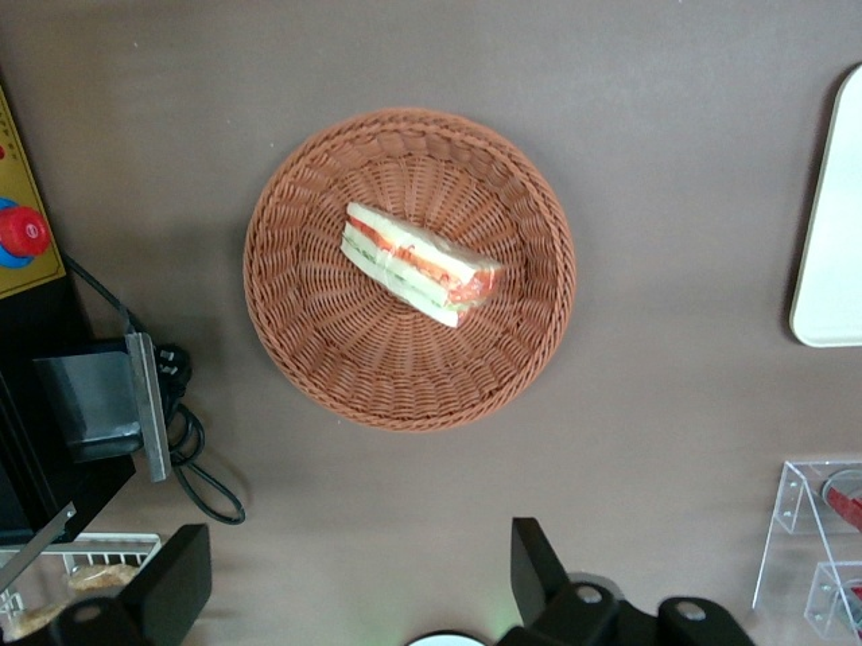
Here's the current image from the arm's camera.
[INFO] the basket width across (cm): 29
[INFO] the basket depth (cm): 50
